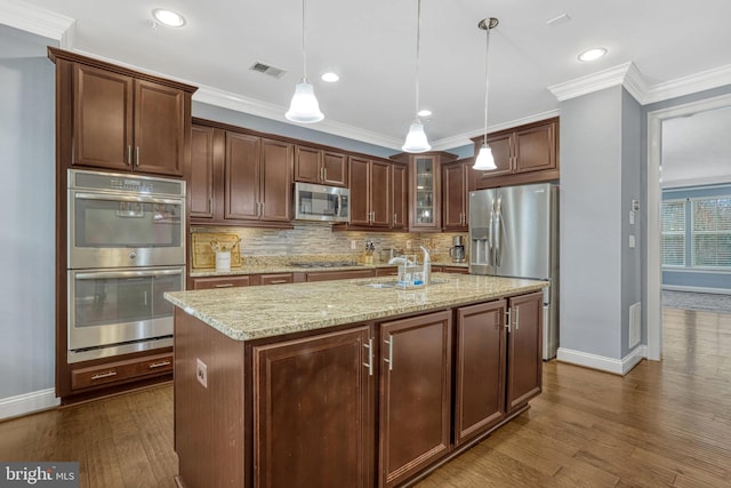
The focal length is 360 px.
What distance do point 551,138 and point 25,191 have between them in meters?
4.59

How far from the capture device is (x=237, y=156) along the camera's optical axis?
12.4 feet

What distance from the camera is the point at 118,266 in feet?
8.87

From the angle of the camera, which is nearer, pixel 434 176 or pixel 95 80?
pixel 95 80

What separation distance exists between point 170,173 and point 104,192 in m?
0.48

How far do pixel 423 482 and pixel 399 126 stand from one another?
13.6ft

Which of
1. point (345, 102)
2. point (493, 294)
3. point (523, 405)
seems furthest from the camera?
point (345, 102)

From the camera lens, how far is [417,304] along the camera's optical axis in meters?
1.64

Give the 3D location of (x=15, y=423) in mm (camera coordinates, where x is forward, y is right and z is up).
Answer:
(2359, -2288, -1172)

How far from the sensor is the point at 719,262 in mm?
8352

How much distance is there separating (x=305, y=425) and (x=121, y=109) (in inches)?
107

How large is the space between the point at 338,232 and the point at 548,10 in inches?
133

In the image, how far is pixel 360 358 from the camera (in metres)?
1.47

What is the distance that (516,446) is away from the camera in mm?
2139

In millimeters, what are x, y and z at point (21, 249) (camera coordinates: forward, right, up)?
(2467, -2353, -39)

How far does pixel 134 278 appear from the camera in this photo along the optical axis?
2.78m

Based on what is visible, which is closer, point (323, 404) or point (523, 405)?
point (323, 404)

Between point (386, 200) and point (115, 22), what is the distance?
3.43 m

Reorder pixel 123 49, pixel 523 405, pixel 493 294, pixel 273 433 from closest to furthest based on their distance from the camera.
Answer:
pixel 273 433 → pixel 493 294 → pixel 523 405 → pixel 123 49

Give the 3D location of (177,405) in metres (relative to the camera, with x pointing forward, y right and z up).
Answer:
(1.80, -0.94, -0.80)

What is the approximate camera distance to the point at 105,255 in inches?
105

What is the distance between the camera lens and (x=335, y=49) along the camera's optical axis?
291cm

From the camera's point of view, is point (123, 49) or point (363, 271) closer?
point (123, 49)
